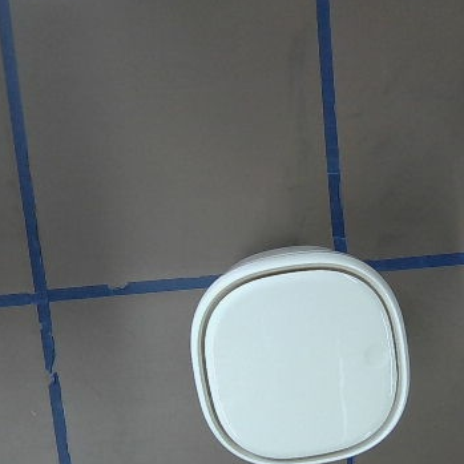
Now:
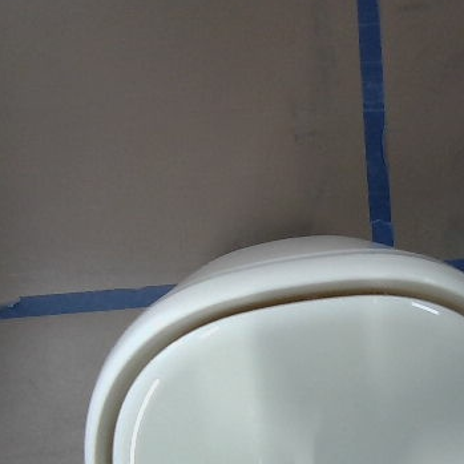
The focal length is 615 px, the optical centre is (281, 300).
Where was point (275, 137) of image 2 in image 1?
[277, 189]
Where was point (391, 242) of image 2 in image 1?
[344, 249]
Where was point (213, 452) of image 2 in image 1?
[248, 344]
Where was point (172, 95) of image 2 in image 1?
[218, 166]
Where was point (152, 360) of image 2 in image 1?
[222, 303]
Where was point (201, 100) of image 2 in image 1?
[234, 168]
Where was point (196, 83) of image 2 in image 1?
[231, 159]
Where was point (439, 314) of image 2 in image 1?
[346, 281]
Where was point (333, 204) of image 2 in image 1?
[310, 227]
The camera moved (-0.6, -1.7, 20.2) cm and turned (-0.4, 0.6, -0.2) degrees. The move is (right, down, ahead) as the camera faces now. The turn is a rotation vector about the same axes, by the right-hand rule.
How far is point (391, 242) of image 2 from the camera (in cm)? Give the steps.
Same point in image 1: (344, 249)
Lens distortion: small
With the camera's turn undone = (344, 249) rotated by (0.4, -0.6, 0.2) degrees = (338, 245)
Parallax in x = 338 - 391 = -53 px
Pixels from centre = 338 - 281 = 57 px
Depth = (focal length × move right - pixels from centre × move ahead) / parallax = (615 × (-0.6) - 57 × 20.2) / (-53) = (-369 - 1151.4) / (-53) = -1520.4 / (-53) = 28.7 cm
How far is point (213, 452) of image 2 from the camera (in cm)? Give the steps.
Same point in image 1: (248, 344)
Lens distortion: small
With the camera's turn undone = (248, 344) rotated by (0.4, -0.6, 0.2) degrees = (241, 340)
Parallax in y = 340 - 452 = -112 px
Pixels from centre = 340 - 300 = 40 px
Depth = (focal length × move down - pixels from centre × move ahead) / parallax = (615 × (-1.7) - 40 × 20.2) / (-112) = (-1045.5 - 808) / (-112) = -1853.5 / (-112) = 16.5 cm
